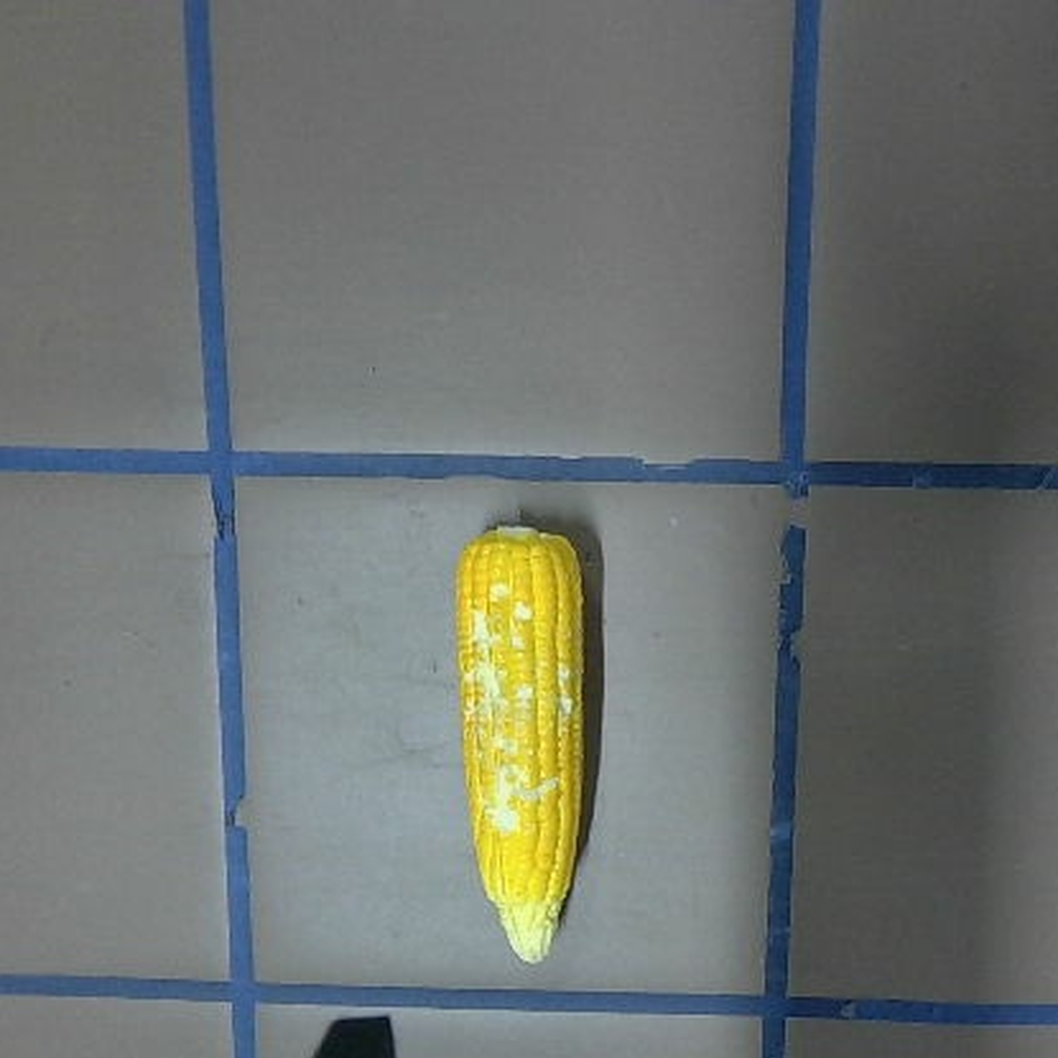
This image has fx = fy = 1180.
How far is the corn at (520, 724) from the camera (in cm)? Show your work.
Real size ≈ 18.4 cm
Opposite edges: (520, 528), (520, 957)
Size in the image = 957 − 528 = 429 px
Distance from the camera = focal length × real size / size in the image = 1180 × 18.4 / 429 = 50.6 cm
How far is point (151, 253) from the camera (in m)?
0.48
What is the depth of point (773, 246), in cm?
47.6
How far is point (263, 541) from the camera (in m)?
0.50
